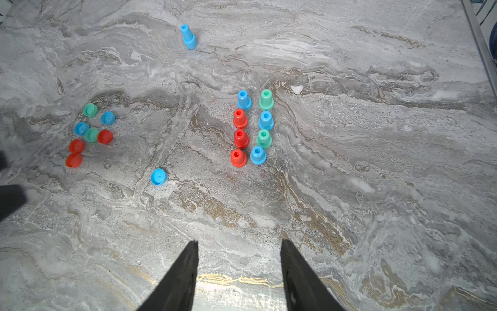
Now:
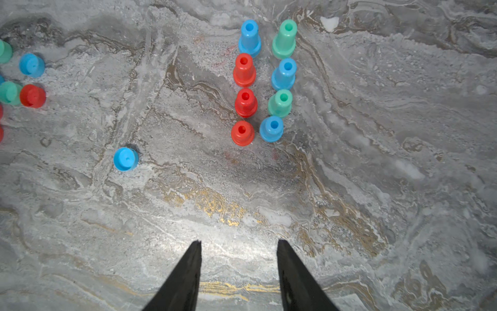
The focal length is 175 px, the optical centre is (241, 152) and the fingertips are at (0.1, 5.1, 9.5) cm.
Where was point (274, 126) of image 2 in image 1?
[257, 152]
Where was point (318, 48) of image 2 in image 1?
[289, 103]
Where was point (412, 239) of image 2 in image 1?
[371, 240]
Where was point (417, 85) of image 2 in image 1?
[360, 126]
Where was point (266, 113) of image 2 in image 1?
[255, 145]
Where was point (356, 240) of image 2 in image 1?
[325, 241]
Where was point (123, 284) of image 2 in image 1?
[145, 274]
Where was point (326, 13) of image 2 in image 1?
[294, 83]
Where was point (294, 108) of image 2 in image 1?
[274, 142]
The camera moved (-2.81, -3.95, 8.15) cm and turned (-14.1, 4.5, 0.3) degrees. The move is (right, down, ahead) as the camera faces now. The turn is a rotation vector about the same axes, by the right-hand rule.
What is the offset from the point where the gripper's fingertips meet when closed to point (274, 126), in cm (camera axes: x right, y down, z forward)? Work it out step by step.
Same point in image 1: (257, 152)
Lens distortion: small
Corrected for the turn = (257, 152) rotated by (14.1, -4.5, -0.3) degrees = (243, 108)
Parallax in x = 243 − 274 = -31 px
Pixels from centre = 243 − 241 = 2 px
Depth = (focal length × move right − pixels from centre × move ahead) / parallax = (175 × (-2.81) − 2 × 8.15) / (-31) = (-491.75 − 16.3) / (-31) = -508.05 / (-31) = 16.4 cm
Right of the camera ≈ 3.1 cm
Down from the camera ≈ -2.2 cm
From the fingertips = (right, down, depth) − fingertips = (3.1, -2.2, 16.4) − (0.1, 5.1, 9.5) = (3.0, -7.3, 6.9) cm
Between the fingers? no
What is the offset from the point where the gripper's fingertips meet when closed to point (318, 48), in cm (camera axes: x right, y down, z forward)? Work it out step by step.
Same point in image 1: (289, 103)
Lens distortion: small
Corrected for the turn = (289, 103) rotated by (14.1, -4.5, -0.3) degrees = (278, 53)
Parallax in x = 278 − 318 = -40 px
Pixels from centre = 278 − 241 = 37 px
Depth = (focal length × move right − pixels from centre × move ahead) / parallax = (175 × (-2.81) − 37 × 8.15) / (-40) = (-491.75 − 301.55) / (-40) = -793.3 / (-40) = 19.8 cm
Right of the camera ≈ 8.8 cm
Down from the camera ≈ -11.0 cm
From the fingertips = (right, down, depth) − fingertips = (8.8, -11.0, 19.8) − (0.1, 5.1, 9.5) = (8.7, -16.1, 10.3) cm
Between the fingers? no
